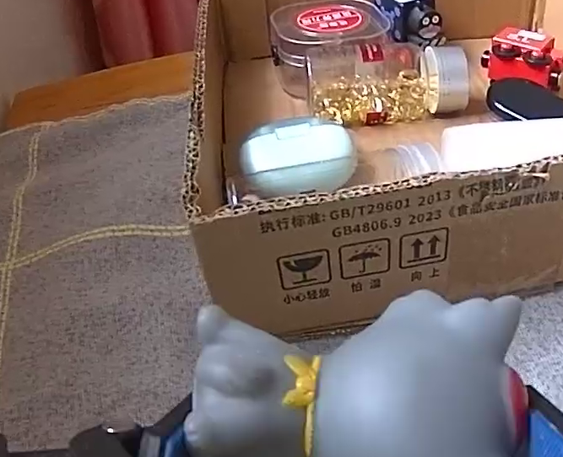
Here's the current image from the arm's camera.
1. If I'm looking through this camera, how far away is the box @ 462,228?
Roughly 23.9 cm from the viewpoint.
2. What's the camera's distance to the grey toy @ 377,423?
Approximately 11.1 cm.
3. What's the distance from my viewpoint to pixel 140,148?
38.8 cm, roughly.
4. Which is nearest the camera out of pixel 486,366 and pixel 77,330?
Pretty sure it's pixel 486,366.
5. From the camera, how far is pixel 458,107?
Roughly 34.7 cm from the viewpoint.
